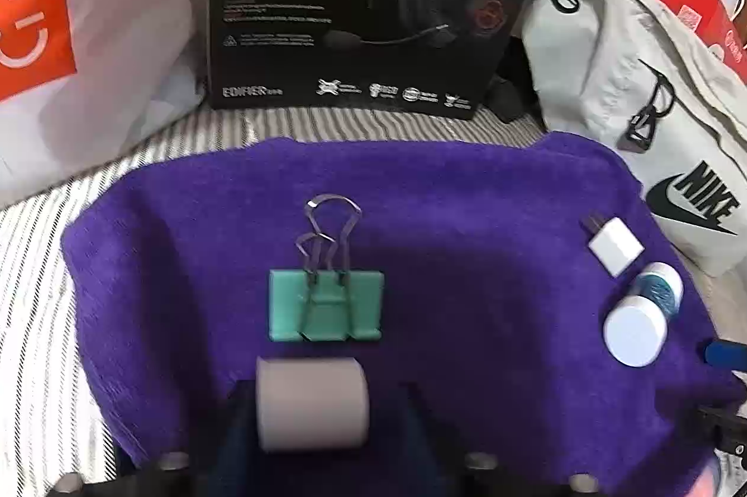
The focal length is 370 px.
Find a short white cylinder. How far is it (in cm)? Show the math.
Position in the image: (309, 404)
Opposite edges: (256, 406), (367, 404)
Span in pixels = √((367 − 256)² + (406 − 404)²) = 111 px
Real span ≈ 3.2 cm
Distance = focal length × real span ÷ span in pixels = 370 × 3.2 ÷ 111 = 10.7 cm
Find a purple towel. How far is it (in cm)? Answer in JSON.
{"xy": [498, 299], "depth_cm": 16.1}
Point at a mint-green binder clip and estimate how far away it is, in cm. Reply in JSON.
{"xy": [313, 305], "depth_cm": 13.2}
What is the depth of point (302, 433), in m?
0.100
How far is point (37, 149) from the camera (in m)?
0.132
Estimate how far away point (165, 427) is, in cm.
9.2
